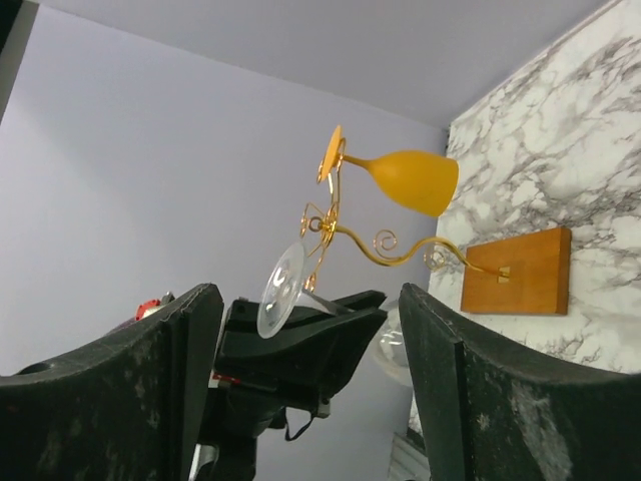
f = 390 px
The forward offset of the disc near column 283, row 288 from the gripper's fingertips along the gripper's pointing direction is 68 mm.
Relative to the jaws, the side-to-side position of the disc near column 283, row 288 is 21 mm left.
